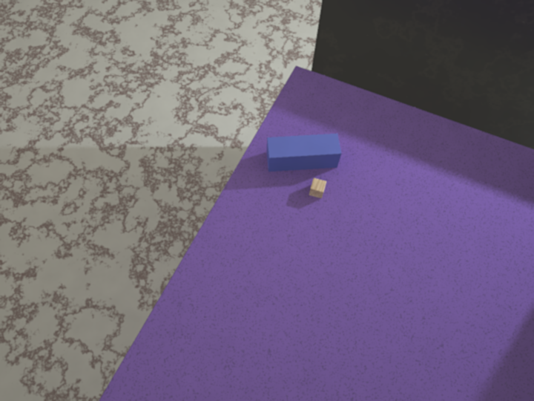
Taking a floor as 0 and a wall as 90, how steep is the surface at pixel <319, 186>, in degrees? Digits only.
1
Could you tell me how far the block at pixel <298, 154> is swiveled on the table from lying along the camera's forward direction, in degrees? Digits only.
83
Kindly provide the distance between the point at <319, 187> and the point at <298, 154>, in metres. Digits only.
0.083
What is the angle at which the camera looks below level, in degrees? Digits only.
62
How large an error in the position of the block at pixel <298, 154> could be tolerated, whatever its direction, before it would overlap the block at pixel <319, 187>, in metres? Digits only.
0.038
